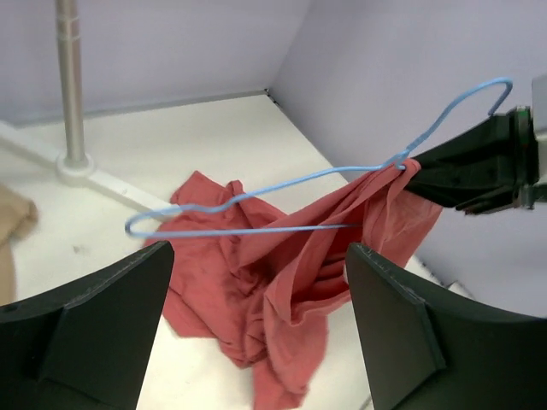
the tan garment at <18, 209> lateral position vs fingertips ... 33.2 centimetres left
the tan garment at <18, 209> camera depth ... 44.1 centimetres
